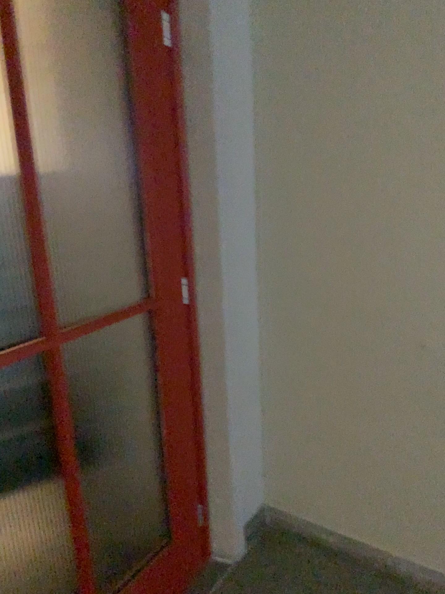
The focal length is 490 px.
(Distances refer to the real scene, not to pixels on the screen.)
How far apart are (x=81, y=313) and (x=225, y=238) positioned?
59 cm

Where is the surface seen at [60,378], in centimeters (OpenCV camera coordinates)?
(-40, 22, 122)

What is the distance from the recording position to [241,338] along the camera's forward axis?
184 cm

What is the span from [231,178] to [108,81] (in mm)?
508

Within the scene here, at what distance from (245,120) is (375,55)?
1.52 ft

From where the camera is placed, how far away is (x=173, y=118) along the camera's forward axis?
1516 mm

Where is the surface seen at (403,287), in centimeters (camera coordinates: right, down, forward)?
(59, -1, 159)

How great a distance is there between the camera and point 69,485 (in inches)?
51.5

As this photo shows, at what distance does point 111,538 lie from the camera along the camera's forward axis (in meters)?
2.03

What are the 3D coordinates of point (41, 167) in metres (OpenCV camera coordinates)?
(-0.62, -0.42, 1.69)

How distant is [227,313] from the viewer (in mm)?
1770

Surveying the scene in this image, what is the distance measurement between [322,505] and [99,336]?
1112mm

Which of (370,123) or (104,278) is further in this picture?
(104,278)

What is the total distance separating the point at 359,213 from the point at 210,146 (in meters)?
0.53

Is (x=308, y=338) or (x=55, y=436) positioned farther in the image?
(x=308, y=338)

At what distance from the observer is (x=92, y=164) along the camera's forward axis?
169 centimetres

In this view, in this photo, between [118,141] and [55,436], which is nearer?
[55,436]

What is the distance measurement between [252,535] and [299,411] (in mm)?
573

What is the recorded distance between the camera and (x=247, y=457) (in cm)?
197

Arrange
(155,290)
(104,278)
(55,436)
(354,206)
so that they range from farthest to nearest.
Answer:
(104,278)
(354,206)
(155,290)
(55,436)

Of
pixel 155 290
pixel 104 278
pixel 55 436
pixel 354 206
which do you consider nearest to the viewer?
pixel 55 436

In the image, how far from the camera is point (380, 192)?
1561mm

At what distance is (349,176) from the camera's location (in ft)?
5.26
